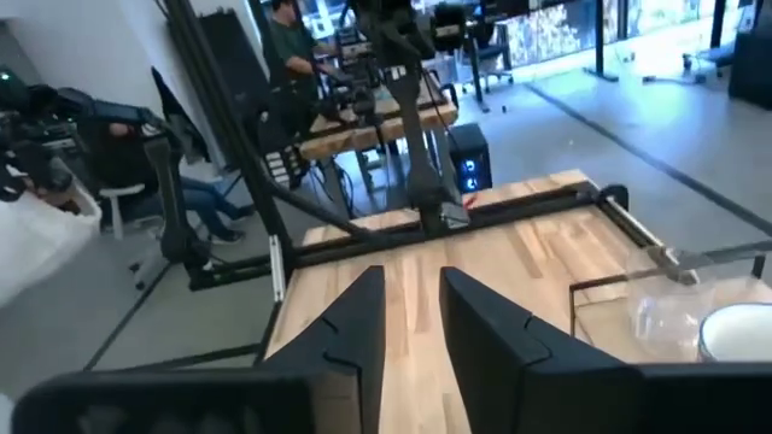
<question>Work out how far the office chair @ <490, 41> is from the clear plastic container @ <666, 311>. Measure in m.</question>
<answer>about 4.883 m</answer>
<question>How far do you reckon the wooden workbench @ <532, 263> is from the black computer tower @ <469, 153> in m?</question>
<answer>about 1.649 m</answer>
